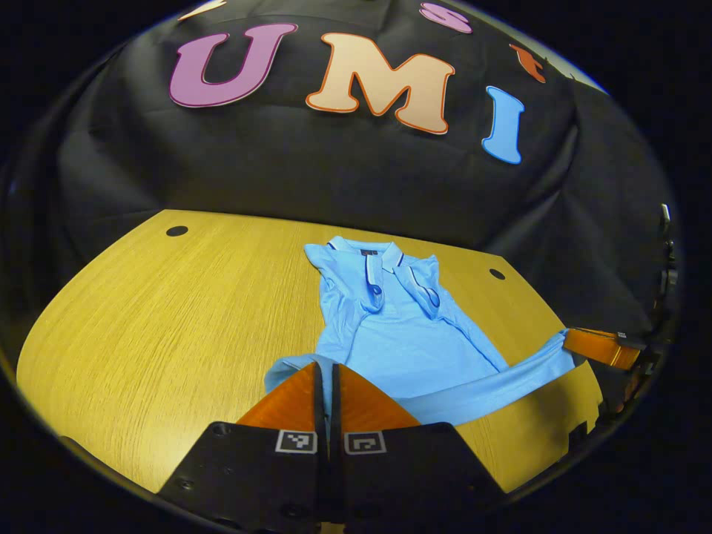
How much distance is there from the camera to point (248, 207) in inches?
21.15

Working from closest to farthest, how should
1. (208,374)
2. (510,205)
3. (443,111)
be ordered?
(208,374)
(443,111)
(510,205)

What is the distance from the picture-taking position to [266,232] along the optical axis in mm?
493

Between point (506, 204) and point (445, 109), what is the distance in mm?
366

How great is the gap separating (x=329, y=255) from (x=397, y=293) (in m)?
0.145

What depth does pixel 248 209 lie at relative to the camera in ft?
1.771

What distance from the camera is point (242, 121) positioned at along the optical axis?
0.386m

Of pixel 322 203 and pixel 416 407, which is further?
pixel 322 203

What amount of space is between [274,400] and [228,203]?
574 mm

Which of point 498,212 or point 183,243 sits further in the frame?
point 498,212

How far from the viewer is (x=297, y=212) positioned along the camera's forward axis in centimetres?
56.7

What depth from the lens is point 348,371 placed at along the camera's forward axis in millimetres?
127

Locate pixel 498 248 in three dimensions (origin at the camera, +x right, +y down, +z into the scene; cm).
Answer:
(50.0, -7.2, 71.8)

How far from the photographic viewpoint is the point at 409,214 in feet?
1.991

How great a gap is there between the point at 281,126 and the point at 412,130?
0.297 metres

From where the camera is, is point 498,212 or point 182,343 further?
point 498,212

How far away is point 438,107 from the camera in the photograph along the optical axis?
0.420 metres

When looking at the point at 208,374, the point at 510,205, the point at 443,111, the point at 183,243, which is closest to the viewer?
the point at 208,374

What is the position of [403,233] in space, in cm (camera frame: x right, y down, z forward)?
(13.4, -10.6, 64.3)

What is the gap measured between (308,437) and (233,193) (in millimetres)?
594

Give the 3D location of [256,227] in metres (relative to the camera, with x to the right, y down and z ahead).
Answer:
(-0.228, -0.106, 0.505)

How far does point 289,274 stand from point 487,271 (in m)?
0.505

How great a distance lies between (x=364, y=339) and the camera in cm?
29.3
